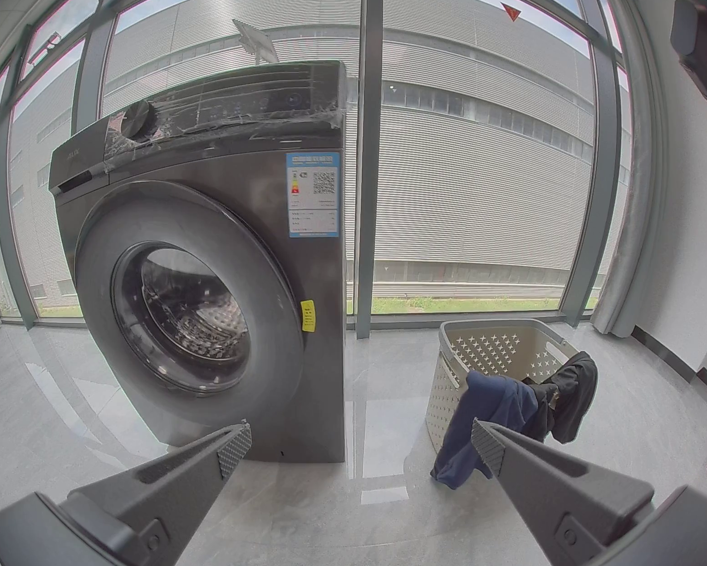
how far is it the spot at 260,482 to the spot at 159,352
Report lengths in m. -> About 0.419 metres, straight-line.
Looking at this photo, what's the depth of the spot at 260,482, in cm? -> About 46.9 centimetres.
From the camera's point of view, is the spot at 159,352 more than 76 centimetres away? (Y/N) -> N
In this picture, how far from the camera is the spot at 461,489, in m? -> I'd say 0.446 metres.
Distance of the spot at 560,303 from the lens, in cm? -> It's about 134.6 centimetres away.
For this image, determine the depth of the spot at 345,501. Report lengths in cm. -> The spot at 345,501 sits about 43.6 centimetres away.
